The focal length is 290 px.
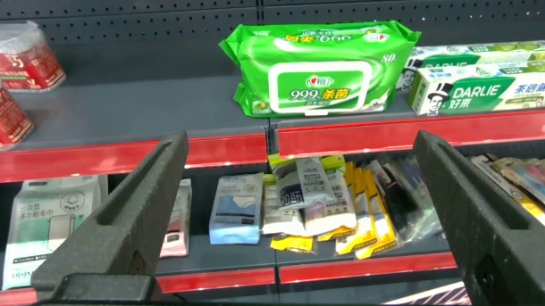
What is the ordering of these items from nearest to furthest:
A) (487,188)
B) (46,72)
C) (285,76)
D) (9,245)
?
1. (487,188)
2. (285,76)
3. (46,72)
4. (9,245)

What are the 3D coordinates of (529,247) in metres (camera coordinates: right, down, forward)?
(0.062, 0.023, 0.069)

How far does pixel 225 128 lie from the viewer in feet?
1.124

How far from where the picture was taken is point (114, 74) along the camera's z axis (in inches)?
18.14

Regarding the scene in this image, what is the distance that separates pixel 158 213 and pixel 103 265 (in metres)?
0.031

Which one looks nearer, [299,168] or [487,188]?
[487,188]

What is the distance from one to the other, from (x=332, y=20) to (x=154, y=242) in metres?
0.521

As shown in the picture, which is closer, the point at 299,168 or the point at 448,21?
the point at 448,21

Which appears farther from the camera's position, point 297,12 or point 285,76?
point 297,12

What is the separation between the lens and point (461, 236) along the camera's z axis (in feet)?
0.301

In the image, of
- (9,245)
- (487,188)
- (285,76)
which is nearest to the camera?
(487,188)

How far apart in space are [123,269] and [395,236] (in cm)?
63.8

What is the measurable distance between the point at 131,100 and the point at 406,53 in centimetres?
34.4

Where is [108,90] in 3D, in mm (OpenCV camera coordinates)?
(-237, -91, 425)

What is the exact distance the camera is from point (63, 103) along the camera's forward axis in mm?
406

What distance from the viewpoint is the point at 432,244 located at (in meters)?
0.584

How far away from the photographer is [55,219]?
2.196 feet

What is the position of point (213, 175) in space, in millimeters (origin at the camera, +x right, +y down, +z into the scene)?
(-157, 60, 796)

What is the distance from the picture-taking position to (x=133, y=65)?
480 mm

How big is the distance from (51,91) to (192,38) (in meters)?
0.241

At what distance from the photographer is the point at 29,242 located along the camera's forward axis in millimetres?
657

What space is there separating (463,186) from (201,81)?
39.3 cm

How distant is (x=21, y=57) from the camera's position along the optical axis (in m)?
0.392
